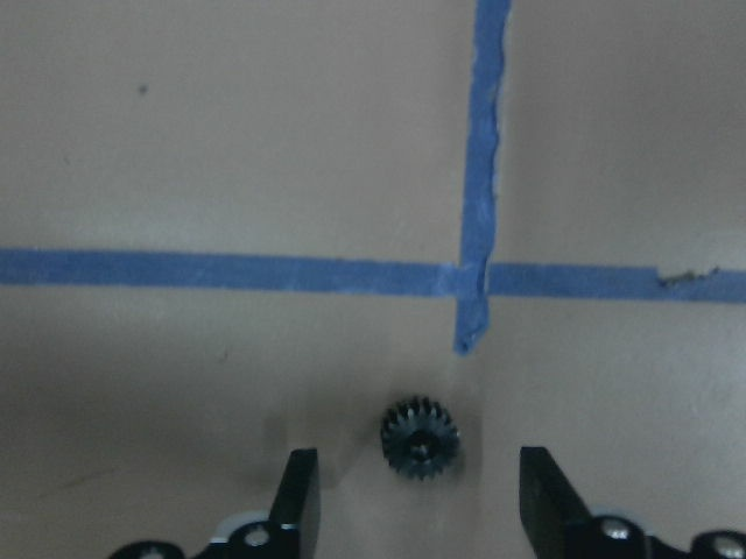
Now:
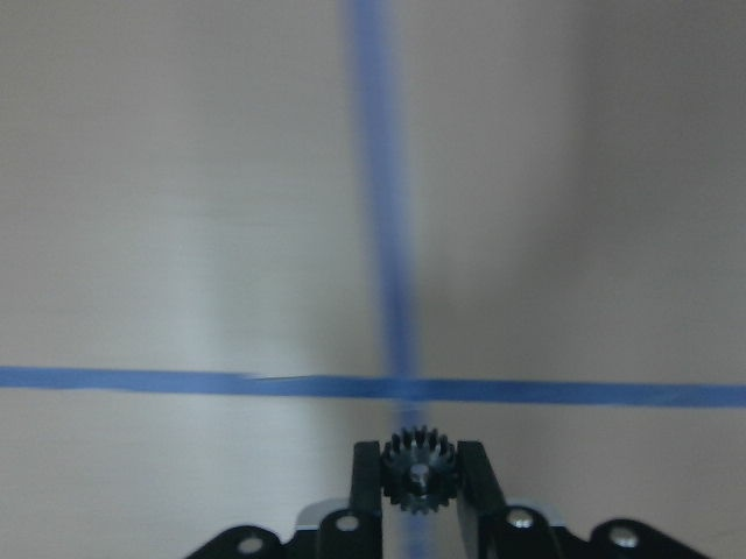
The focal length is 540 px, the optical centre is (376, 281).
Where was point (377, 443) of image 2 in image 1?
moved
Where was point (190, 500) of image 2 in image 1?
out of view
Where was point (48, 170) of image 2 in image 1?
out of view
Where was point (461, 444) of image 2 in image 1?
moved
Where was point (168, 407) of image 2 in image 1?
out of view
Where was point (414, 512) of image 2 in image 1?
on the gripper
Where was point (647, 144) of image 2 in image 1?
out of view
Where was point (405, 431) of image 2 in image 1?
moved
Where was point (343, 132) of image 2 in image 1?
out of view
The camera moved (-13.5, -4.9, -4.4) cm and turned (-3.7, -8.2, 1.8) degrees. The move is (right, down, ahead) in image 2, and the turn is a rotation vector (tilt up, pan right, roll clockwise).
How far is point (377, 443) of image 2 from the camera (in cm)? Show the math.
In image 1: it moved, so can't triangulate
Depth ~ 15.1 cm
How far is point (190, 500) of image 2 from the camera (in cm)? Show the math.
In image 1: out of view, so can't triangulate
Depth ~ 22.2 cm
